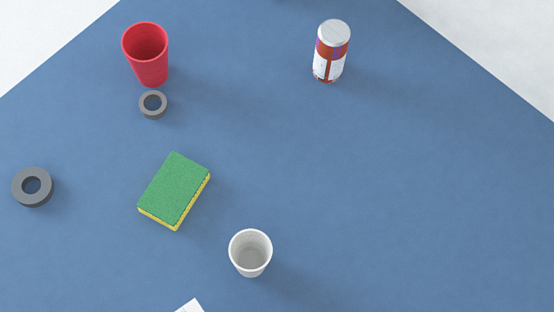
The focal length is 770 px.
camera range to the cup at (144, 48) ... 1.3 m
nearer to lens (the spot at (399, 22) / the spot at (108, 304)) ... The spot at (108, 304)
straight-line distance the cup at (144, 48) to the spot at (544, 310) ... 0.8 m
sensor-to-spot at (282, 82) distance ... 1.4 m
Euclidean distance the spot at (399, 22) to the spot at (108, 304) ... 0.7 m
